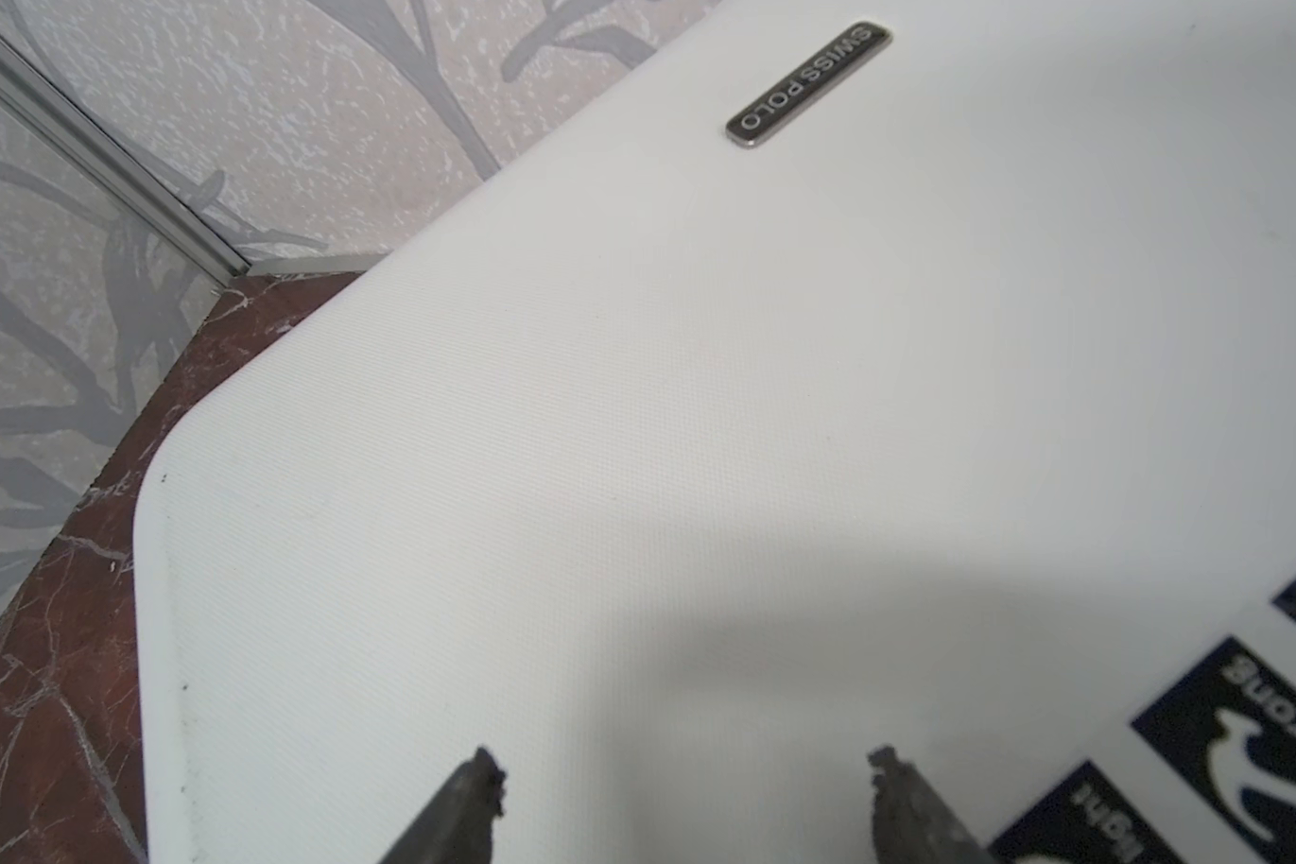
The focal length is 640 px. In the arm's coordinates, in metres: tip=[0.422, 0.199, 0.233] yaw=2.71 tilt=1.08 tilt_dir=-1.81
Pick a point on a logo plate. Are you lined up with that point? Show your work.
Logo plate: at (864, 37)
Where the gripper would land if it went straight down: (707, 804)
Gap right in the image ~ 0.059 m
Gap up in the image ~ 0.192 m
Image right, in the arm's axes = (cos(yaw), sin(yaw)) = (cos(2.71), sin(2.71)) = (-0.908, 0.418)
Image up, in the arm's axes = (-sin(yaw), cos(yaw)) = (-0.418, -0.908)
Move = gap right * image right + gap up * image up = 0.059 * (-0.908, 0.418) + 0.192 * (-0.418, -0.908) = (-0.134, -0.150) m
Goal = tip + move = (0.422, 0.199) + (-0.134, -0.150) = (0.288, 0.049) m
Length of the move = sqrt((-0.134)**2 + (-0.150)**2) = 0.201 m
Lined up (within 0.02 m)? 0.201 >= 0.02, so no
